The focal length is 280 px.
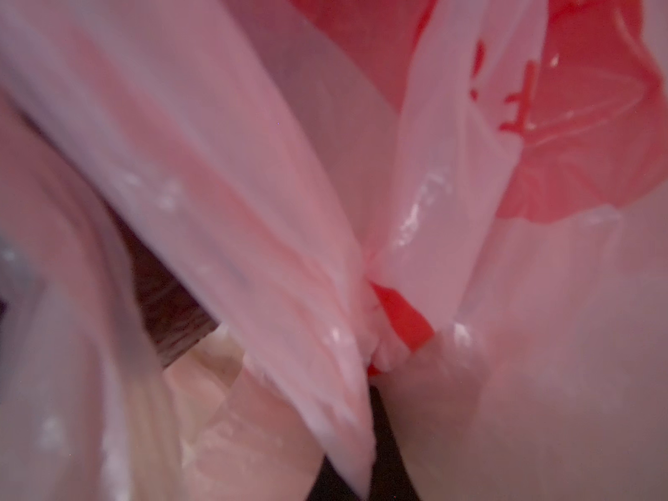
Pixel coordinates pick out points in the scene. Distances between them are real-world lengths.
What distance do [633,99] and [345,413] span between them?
9.8 centimetres

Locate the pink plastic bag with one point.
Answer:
(208, 195)

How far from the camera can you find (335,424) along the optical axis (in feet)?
0.263

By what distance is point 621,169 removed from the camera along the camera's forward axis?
0.058 metres

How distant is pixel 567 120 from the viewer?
5.9 centimetres

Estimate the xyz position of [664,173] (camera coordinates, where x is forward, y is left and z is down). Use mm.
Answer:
(56, -71, -15)

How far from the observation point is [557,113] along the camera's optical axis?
59 mm

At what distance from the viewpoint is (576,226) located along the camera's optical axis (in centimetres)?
6.2

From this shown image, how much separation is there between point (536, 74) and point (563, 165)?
0.064 feet

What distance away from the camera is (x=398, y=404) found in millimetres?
91

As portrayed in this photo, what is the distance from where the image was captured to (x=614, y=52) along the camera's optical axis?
5.5 centimetres

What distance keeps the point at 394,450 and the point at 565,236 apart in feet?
0.204

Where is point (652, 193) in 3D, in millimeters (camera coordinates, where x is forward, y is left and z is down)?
(57, -70, -12)

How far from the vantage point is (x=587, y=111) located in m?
0.058
